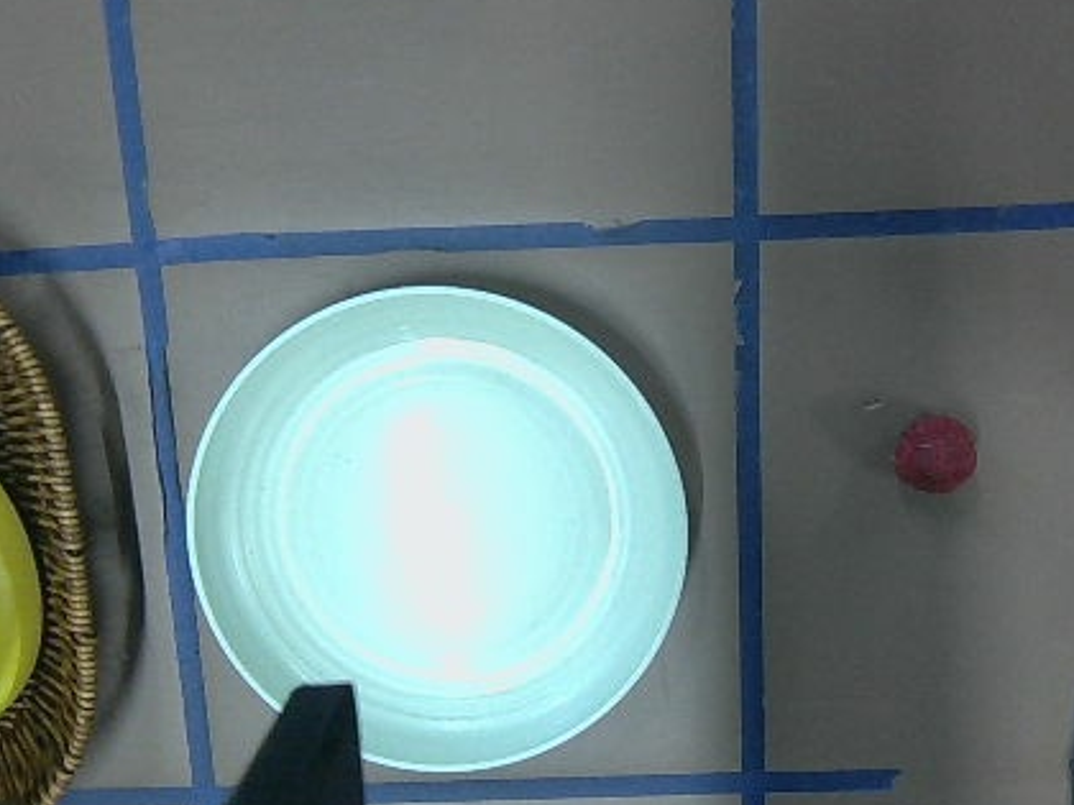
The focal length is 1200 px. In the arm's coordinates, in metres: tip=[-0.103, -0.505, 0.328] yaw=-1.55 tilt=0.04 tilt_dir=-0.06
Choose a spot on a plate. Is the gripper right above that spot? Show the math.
Plate: pixel (441, 514)
Spot straight below the gripper: (674, 388)
Error right in the image ≈ -0.096 m
Error up in the image ≈ -0.049 m
Image right, in the arm's axes = (cos(yaw), sin(yaw)) = (cos(-1.55), sin(-1.55)) = (0.021, -1.000)
Image up, in the arm's axes = (-sin(yaw), cos(yaw)) = (1.000, 0.021)
Move = error right × image right + error up × image up = -0.096 × (0.021, -1.000) + (-0.049) × (1.000, 0.021) = (-0.051, 0.095) m
New position = tip + move = (-0.103, -0.505) + (-0.051, 0.095) = (-0.154, -0.410) m
Length of the move = √((-0.051)² + 0.095²) = 0.108 m
Lined up (within 0.02 m)? 0.108 ≥ 0.02, so no
